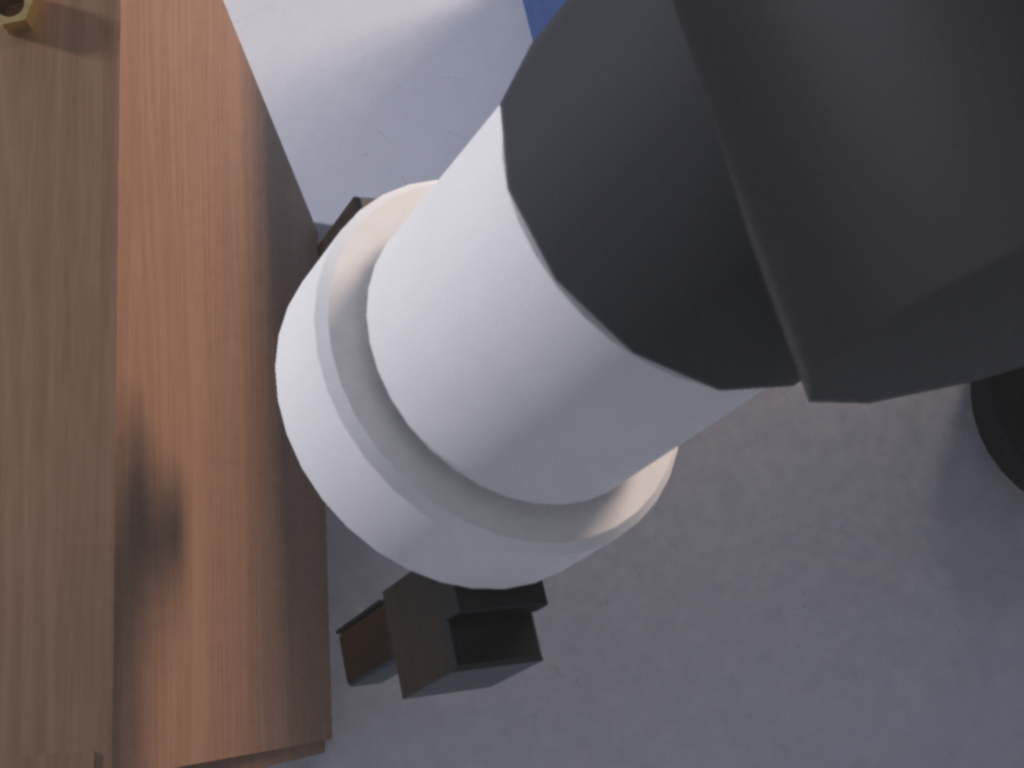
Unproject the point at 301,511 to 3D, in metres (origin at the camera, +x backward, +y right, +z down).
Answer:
(-0.541, -0.089, 0.054)

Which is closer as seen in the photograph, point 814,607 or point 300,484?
point 300,484

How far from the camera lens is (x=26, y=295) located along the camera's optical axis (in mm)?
290

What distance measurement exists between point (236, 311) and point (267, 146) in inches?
4.33

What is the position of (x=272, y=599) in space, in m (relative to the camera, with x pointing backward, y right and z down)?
(-0.461, -0.086, 0.077)

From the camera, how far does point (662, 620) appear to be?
60.4 cm

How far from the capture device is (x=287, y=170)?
561mm

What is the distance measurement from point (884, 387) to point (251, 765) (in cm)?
31.5

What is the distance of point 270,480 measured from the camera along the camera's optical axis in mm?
472

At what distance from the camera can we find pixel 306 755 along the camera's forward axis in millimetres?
536

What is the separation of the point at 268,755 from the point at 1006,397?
367 mm

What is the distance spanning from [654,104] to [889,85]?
0.046 m

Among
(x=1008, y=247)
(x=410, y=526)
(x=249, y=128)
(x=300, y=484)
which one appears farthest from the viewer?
(x=300, y=484)

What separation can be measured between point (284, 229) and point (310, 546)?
5.42 inches

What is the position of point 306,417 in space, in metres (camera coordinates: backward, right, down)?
(-0.239, -0.038, 0.006)

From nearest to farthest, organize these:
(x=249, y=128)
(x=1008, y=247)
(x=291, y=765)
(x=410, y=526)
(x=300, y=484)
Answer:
(x=1008, y=247) → (x=410, y=526) → (x=249, y=128) → (x=300, y=484) → (x=291, y=765)

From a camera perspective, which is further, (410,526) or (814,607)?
(814,607)

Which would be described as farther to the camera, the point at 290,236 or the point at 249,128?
the point at 290,236

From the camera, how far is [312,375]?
235 mm

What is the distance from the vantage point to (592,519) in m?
0.245

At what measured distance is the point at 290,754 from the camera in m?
0.498

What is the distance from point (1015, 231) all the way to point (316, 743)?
0.501 m

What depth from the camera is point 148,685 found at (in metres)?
0.296
